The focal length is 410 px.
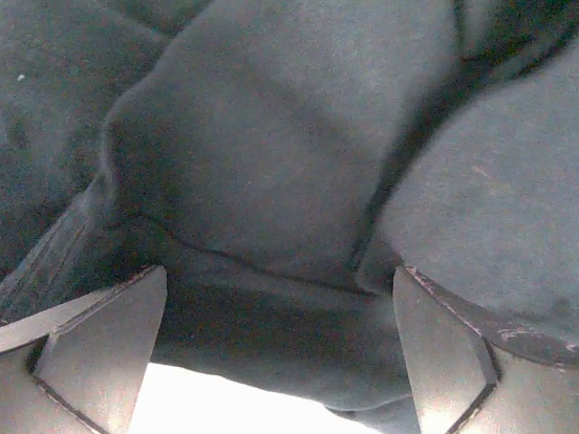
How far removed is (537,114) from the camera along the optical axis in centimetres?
14.0

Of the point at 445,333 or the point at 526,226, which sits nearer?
the point at 445,333

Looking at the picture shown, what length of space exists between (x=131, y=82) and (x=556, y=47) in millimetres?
134

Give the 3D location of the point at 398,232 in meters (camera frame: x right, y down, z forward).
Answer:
(0.037, 0.005, 0.142)

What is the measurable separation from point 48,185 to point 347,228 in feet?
0.313

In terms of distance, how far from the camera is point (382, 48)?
125 mm

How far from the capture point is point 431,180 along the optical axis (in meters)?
0.139

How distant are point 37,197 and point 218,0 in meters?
0.079

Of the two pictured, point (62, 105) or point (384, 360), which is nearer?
point (62, 105)

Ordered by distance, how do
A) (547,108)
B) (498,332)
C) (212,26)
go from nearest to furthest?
(498,332) < (212,26) < (547,108)

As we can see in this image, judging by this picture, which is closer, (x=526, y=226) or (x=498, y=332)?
(x=498, y=332)

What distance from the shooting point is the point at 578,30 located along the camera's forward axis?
130 mm

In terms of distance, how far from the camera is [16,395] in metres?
0.071

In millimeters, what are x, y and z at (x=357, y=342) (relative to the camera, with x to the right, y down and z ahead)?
(26, 48, 156)

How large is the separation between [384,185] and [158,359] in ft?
0.326

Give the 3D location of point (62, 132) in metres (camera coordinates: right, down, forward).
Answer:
(-0.067, -0.025, 0.121)

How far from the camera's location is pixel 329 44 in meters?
0.121

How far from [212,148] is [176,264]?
41 mm

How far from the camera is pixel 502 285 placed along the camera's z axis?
0.506 feet

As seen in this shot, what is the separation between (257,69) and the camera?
0.398 ft

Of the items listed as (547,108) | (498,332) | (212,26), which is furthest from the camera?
(547,108)

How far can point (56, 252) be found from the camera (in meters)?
0.119
